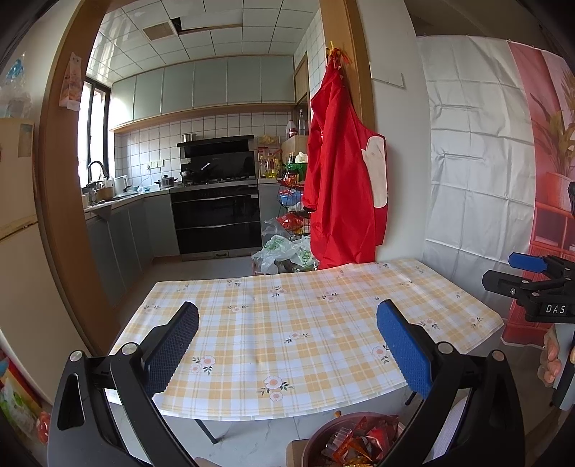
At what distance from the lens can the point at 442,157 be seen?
0.790 metres

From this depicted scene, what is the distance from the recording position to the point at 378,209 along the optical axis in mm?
826

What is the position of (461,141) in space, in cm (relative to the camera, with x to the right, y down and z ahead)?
(79.4, -43.9, 68.9)

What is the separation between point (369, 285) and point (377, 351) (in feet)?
1.087

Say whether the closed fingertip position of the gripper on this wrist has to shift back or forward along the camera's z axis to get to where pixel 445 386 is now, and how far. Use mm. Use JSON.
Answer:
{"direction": "back", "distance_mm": 83}

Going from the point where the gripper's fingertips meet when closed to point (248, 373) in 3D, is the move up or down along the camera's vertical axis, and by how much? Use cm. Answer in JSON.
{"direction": "down", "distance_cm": 27.0}

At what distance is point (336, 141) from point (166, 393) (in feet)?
3.132

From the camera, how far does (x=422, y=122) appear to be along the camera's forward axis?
0.778 metres

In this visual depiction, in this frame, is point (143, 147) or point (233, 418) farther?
point (143, 147)

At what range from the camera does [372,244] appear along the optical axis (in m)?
0.888

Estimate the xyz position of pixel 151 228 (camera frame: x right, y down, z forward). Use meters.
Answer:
(-1.409, -0.111, 2.023)

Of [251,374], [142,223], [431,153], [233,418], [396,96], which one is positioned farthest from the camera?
[142,223]

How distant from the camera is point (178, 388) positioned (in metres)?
0.365

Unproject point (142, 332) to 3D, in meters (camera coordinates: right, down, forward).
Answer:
(-0.438, 0.285, 0.526)

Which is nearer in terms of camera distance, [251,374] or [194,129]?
[251,374]

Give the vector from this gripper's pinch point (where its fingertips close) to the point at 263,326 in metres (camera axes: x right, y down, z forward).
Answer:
(-0.062, 0.213, 0.463)

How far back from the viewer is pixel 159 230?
6.726ft

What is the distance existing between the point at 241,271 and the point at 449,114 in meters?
1.971

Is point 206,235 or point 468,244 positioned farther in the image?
point 206,235

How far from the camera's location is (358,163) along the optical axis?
30.95 inches

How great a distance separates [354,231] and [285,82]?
209.1 centimetres

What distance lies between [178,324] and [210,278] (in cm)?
190.4

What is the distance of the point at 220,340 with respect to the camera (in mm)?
537

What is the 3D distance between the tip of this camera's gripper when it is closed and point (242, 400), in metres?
0.383

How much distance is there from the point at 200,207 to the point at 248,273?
32.37 inches

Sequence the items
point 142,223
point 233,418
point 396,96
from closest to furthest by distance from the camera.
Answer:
1. point 233,418
2. point 396,96
3. point 142,223

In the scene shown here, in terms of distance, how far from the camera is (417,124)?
0.779m
